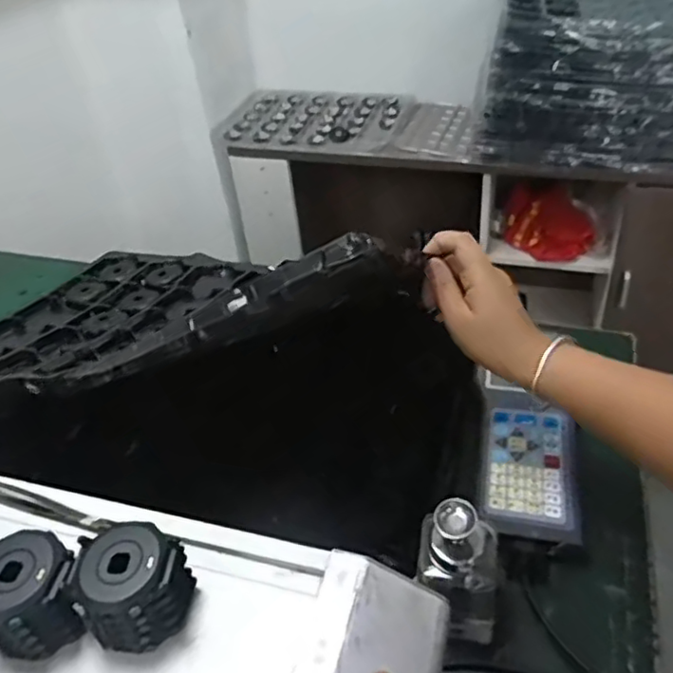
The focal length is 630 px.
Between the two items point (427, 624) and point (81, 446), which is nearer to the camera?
point (427, 624)

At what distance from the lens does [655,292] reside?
1380 mm

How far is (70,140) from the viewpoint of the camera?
1527 mm

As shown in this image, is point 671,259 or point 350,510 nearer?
point 350,510

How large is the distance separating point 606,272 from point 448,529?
3.759 ft

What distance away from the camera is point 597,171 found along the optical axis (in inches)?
47.87

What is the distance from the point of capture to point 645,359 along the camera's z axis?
4.904ft

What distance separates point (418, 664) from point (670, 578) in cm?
120.1

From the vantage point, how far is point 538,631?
486 millimetres

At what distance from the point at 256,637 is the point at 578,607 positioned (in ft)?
0.87

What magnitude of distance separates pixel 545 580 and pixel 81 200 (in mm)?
1487

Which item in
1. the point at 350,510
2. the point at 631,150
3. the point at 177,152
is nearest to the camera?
the point at 350,510

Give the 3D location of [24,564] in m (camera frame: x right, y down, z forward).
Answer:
(-0.164, 0.116, 0.360)

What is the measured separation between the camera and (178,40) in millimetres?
1295

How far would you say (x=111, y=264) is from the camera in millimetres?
833

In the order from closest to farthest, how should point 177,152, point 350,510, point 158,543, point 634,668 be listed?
point 158,543 < point 634,668 < point 350,510 < point 177,152

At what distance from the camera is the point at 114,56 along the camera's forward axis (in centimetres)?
137.2

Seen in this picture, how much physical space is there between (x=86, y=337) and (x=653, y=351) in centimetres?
129.7

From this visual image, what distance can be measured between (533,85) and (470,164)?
22.1 cm

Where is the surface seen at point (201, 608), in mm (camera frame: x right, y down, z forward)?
(-74, 147, 378)

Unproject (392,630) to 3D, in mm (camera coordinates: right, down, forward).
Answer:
(32, 157, 369)

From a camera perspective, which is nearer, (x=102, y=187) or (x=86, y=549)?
(x=86, y=549)

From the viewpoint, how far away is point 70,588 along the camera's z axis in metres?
0.35
